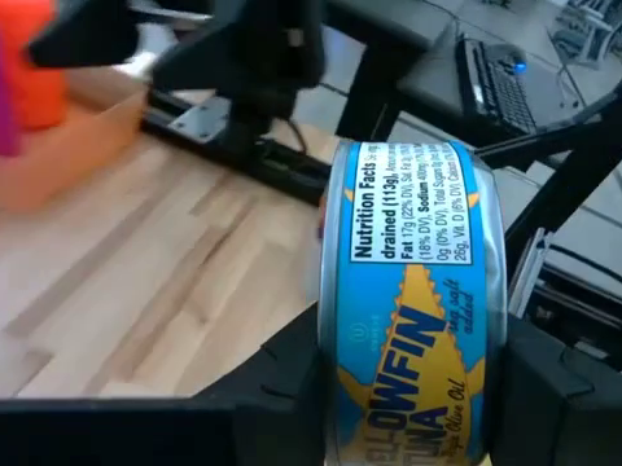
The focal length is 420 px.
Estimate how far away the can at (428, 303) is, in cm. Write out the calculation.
Physical span ≈ 3.5 cm
Opposite edges: (319, 303), (506, 303)
Apparent span = 506 - 319 = 187 px
Distance from the camera = focal length * physical span / apparent span = 420 * 3.5 / 187 = 7.9 cm
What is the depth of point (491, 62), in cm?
93.8
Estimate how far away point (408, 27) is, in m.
0.687
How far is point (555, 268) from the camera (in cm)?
56.5
